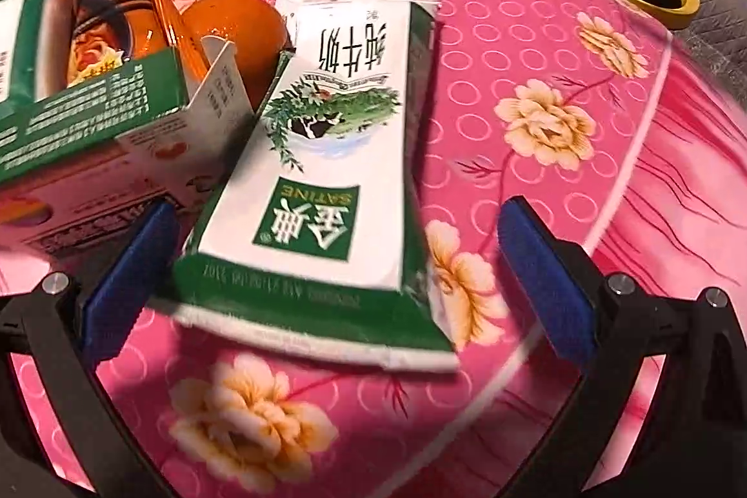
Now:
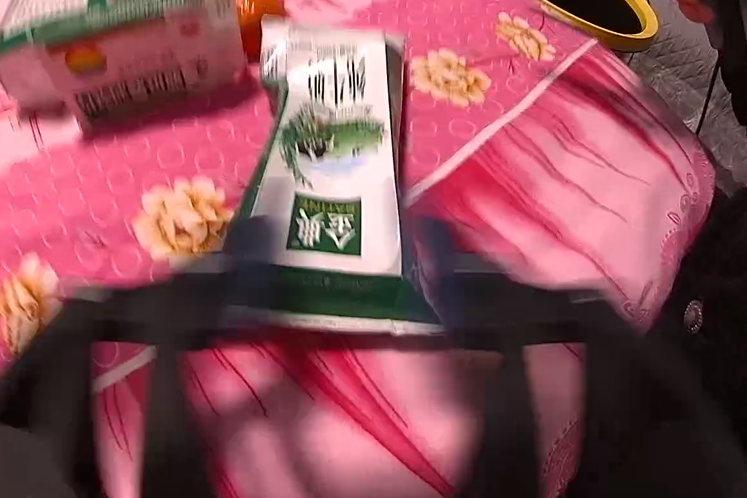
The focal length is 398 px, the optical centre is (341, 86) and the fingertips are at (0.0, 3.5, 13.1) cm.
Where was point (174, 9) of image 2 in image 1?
[137, 129]
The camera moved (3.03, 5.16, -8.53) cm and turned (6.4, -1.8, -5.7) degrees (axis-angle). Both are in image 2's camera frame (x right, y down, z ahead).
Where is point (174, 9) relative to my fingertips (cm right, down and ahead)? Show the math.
Match in image 1: (137, 129)
Lens distortion: significant, but it mostly cancels in the depth
Corrected for the turn = (137, 129) rotated by (-6.4, 1.8, 5.7) degrees = (144, 154)
Disparity in y = 154 − 9 = 145 px
Pixels from centre = 154 − 86 = 68 px
Depth = (focal length × move down − pixels from centre × move ahead) / disparity = (398 × 5.16 − 68 × (-8.53)) / 145 = (2053.68 − (-580.04)) / 145 = 2633.72 / 145 = 18.2 cm
Right of the camera ≈ -8.2 cm
Down from the camera ≈ -3.8 cm
Offset = (right, down, depth) − fingertips = (-8.2, -3.8, 18.2) − (0.0, 3.5, 13.1) = (-8.2, -7.3, 5.1) cm
Would closing now pinch that exact spot? no
